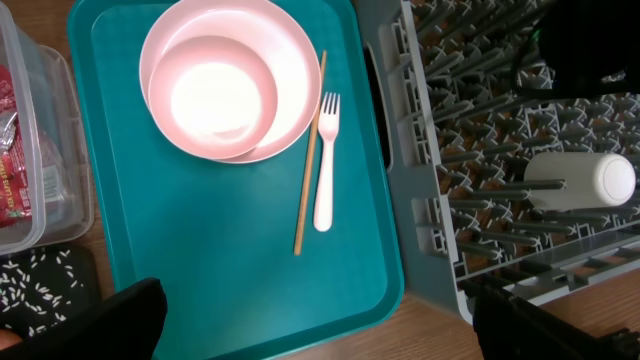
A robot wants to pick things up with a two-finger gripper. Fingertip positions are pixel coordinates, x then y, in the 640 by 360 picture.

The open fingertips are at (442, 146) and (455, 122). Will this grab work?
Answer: No

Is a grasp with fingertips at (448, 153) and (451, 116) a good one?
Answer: No

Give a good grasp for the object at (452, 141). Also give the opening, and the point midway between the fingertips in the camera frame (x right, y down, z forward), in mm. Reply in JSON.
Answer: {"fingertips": [[425, 137], [473, 133]], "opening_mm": 70, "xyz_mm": [163, -58, 410]}

